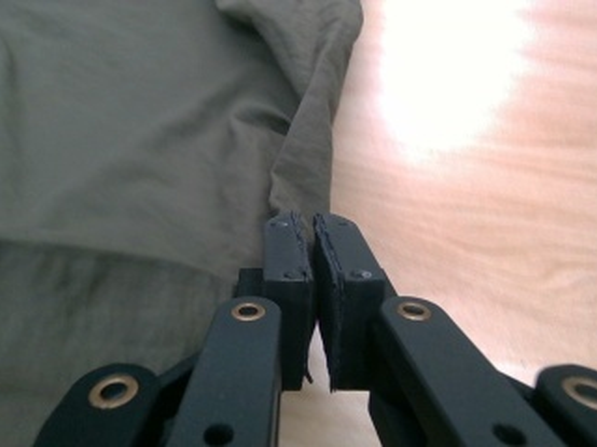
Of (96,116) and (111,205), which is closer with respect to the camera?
(111,205)

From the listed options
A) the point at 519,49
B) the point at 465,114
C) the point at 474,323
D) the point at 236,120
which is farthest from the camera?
the point at 519,49

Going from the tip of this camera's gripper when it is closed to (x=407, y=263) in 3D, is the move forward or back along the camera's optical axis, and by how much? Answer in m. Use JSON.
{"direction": "forward", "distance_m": 0.051}

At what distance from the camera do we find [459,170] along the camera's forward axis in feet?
0.615

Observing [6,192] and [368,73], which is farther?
[368,73]

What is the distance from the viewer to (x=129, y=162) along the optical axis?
171 millimetres

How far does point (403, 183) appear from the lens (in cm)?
18.4

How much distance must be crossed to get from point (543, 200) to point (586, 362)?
67 millimetres

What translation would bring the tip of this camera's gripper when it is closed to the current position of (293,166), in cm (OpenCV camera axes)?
(-0.4, -2.9, 5.0)

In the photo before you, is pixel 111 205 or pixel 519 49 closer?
pixel 111 205

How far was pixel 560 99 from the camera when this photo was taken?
210 millimetres

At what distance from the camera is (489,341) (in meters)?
0.148

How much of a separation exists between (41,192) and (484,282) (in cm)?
18.5

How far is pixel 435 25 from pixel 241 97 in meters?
0.131

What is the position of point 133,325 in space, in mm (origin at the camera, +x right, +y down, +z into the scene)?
(-54, 33, 130)

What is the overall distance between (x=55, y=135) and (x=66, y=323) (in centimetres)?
10.1

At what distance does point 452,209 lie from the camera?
0.580 ft

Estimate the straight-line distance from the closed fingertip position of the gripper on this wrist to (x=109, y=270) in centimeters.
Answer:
7.8

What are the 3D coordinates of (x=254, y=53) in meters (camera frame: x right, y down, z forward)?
(-0.023, -0.089, 0.209)

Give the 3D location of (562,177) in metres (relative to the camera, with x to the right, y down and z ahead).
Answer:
(0.116, -0.020, 0.186)

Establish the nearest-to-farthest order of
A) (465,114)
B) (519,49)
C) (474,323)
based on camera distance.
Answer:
(474,323) → (465,114) → (519,49)

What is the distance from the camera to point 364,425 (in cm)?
13.3

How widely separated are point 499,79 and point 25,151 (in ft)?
0.783

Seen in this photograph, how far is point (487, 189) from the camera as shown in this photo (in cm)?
18.2

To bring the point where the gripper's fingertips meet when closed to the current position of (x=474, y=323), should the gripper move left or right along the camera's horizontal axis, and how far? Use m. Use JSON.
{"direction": "right", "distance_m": 0.062}

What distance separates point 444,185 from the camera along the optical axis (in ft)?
0.601
